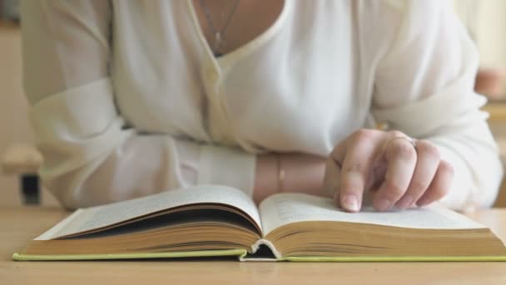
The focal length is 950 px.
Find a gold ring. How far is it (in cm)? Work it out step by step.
Position in the image: (400, 137)
Edges: (384, 144), (414, 140)
Apparent span = √((414 - 384)² + (144 - 140)²) = 30 px
True span ≈ 1.9 cm
Distance from the camera = focal length · true span / apparent span = 950 · 1.9 / 30 = 60.2 cm
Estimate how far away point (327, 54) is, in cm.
72.4
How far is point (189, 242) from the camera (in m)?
0.527
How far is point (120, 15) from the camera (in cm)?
70.9
